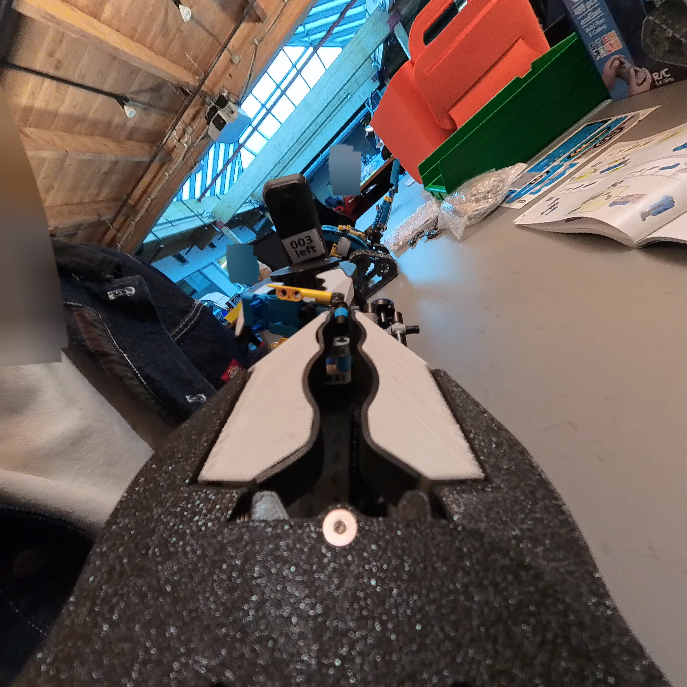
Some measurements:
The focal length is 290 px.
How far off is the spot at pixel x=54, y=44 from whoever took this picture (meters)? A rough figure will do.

About 2.55m.

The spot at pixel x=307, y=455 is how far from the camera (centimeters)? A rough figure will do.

The spot at pixel x=307, y=455 sits about 7cm away.

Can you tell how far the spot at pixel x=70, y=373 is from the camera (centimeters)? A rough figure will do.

Looks like 26cm.

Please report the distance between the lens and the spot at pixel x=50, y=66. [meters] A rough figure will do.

2.65m from the camera.

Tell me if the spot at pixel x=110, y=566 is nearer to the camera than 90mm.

yes

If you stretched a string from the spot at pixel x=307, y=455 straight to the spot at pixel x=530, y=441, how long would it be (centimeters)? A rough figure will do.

My estimate is 16cm.

